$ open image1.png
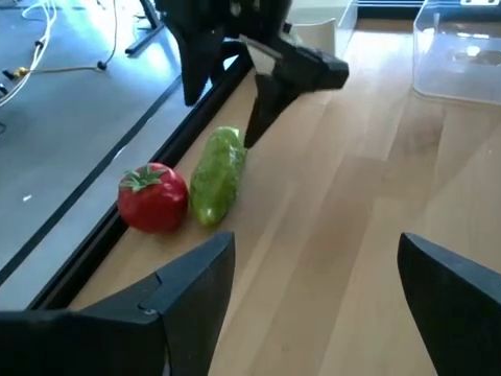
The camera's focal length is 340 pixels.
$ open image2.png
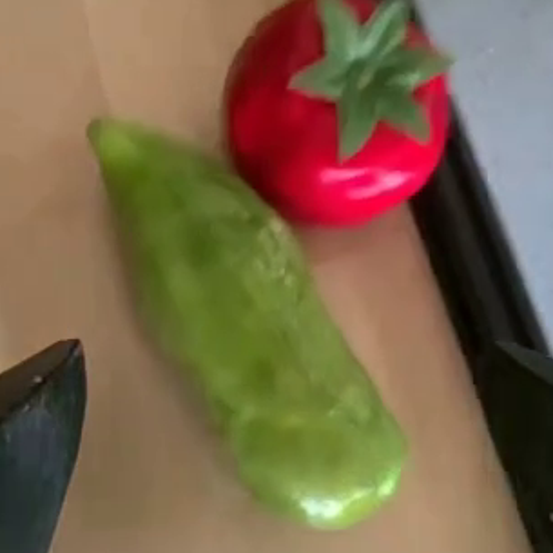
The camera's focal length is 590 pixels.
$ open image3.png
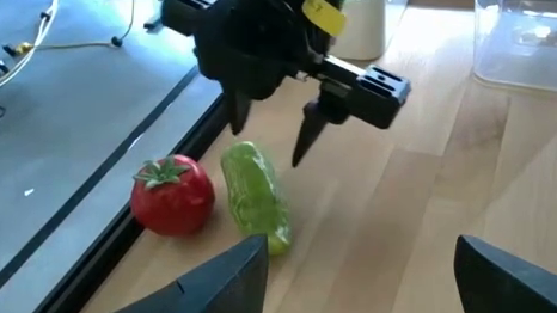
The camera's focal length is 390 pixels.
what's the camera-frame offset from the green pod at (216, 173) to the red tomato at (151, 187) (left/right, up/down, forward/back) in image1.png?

Left 5.7 centimeters; down 1.4 centimeters; back 2.1 centimeters.

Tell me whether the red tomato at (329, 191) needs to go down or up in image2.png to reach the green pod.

Down.

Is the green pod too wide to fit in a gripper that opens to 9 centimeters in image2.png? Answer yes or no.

No.

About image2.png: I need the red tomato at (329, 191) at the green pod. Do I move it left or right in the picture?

Left.

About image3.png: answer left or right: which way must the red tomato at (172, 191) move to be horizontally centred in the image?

Right.

